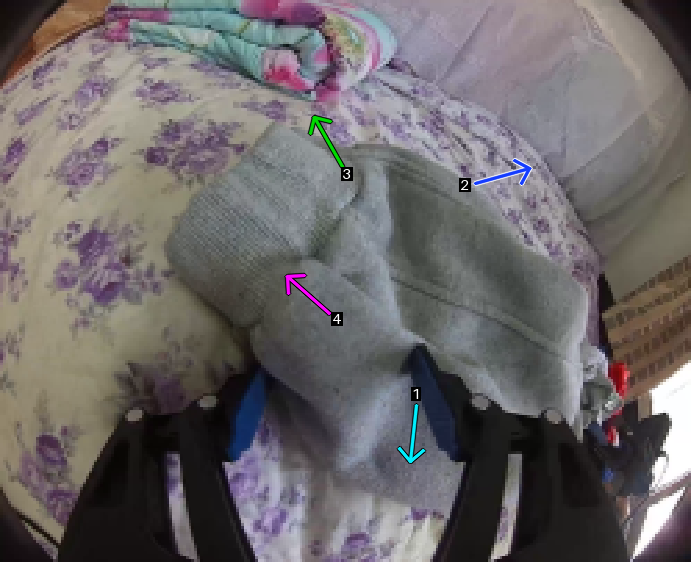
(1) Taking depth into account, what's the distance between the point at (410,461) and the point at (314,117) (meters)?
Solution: Approximately 0.28 meters
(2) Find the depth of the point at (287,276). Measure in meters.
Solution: Approximately 0.10 meters
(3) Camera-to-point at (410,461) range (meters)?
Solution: Approximately 0.10 meters
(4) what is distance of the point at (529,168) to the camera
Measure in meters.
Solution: Approximately 0.51 meters
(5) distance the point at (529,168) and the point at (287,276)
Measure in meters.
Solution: Approximately 0.71 meters
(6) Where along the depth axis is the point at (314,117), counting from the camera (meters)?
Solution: Approximately 0.22 meters
